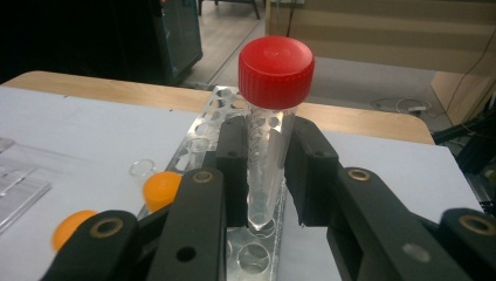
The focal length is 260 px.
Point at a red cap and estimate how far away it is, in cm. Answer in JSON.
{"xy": [276, 57], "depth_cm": 6.3}
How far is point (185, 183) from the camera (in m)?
0.071
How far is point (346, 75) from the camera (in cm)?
199.5
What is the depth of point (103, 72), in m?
1.389
